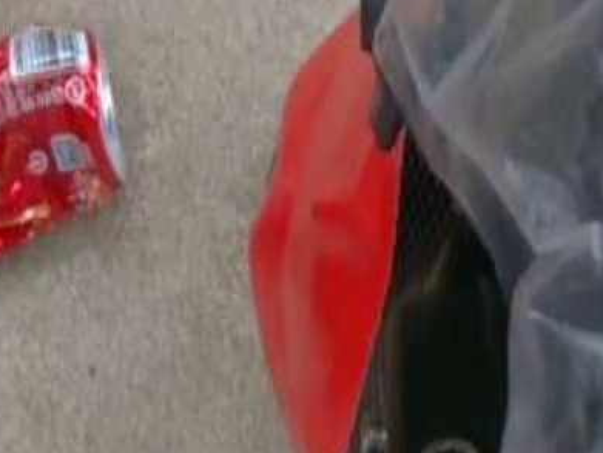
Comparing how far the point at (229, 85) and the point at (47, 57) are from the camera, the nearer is the point at (47, 57).
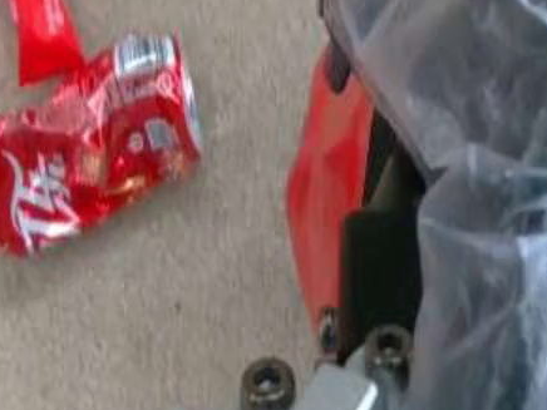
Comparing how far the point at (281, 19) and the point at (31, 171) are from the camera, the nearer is the point at (31, 171).
